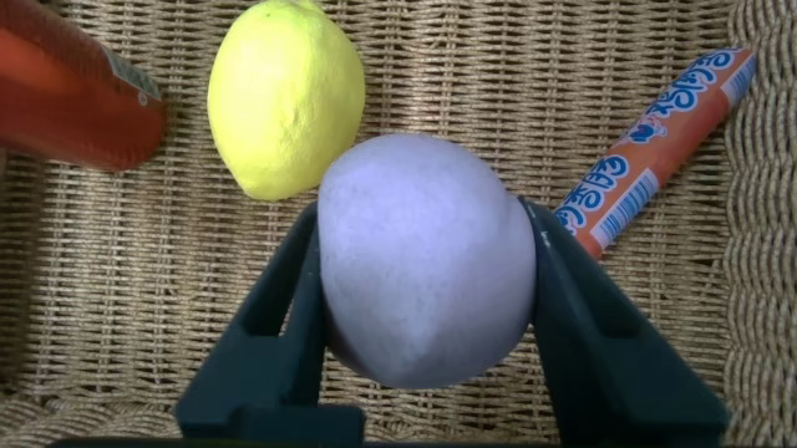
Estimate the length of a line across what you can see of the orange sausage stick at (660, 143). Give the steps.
Real size ~ 2.8 cm
Opposite edges: (637, 122), (682, 163)
Size in the image = sqrt((682 - 637)**2 + (163 - 122)**2) = 61 px
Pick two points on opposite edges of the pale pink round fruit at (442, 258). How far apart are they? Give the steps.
Real size ~ 5.6 cm
Opposite edges: (320, 265), (535, 254)
Size in the image = sqrt((535 - 320)**2 + (265 - 254)**2) = 215 px
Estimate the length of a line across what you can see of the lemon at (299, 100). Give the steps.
Real size ~ 6.5 cm
Opposite edges: (207, 100), (364, 100)
Size in the image = 364 - 207 = 157 px
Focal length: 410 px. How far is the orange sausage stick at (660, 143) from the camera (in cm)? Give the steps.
Distance from the camera = focal length * real size / size in the image = 410 * 2.8 / 61 = 18.8 cm
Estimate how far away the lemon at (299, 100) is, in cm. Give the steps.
Distance from the camera = focal length * real size / size in the image = 410 * 6.5 / 157 = 17.0 cm
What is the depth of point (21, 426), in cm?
18.6
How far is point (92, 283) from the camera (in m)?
0.21
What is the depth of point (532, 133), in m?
0.21
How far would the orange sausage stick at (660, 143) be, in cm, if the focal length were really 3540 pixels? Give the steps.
Distance from the camera = focal length * real size / size in the image = 3540 * 2.8 / 61 = 162.5 cm
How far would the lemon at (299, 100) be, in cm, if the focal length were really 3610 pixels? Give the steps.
Distance from the camera = focal length * real size / size in the image = 3610 * 6.5 / 157 = 149.5 cm
